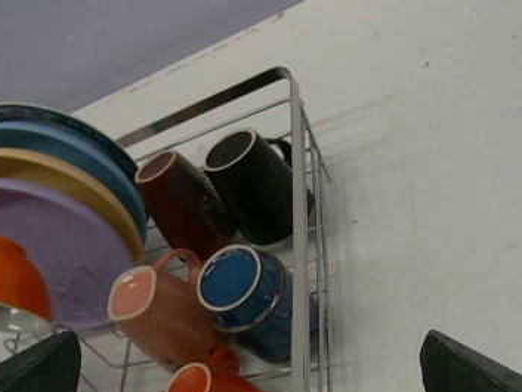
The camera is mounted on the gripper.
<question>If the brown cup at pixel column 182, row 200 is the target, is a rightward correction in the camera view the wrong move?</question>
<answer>yes</answer>
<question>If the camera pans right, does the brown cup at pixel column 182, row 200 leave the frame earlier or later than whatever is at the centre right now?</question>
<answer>earlier</answer>
